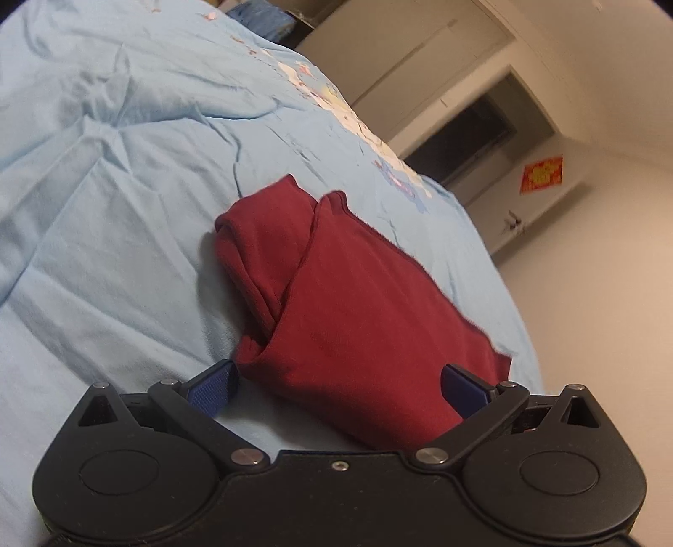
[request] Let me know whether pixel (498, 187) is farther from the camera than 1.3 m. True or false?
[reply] True.
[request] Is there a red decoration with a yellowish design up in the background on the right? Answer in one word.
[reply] Yes
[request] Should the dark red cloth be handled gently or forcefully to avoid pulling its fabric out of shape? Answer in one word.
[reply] Gently
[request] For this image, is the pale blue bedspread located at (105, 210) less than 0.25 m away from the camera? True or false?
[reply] True.
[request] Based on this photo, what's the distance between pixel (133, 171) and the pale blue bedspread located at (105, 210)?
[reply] Approximately 0.04 m.
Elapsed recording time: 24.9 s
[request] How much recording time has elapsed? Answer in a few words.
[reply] 24.9 seconds
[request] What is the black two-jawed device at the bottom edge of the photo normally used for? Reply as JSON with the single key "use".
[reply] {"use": "gripping and picking up objects"}
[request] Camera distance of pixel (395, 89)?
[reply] Approximately 2.44 m.
